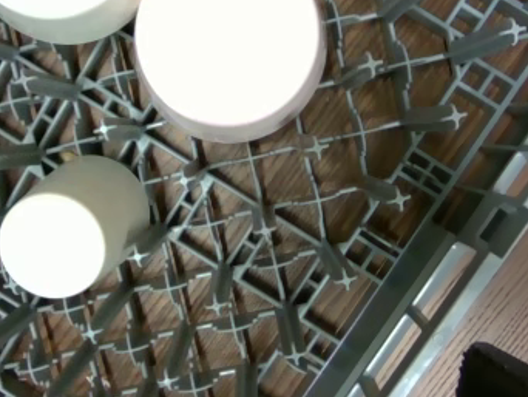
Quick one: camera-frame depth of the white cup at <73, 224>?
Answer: 25.7 centimeters.
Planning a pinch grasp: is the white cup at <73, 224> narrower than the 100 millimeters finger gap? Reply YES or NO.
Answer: YES
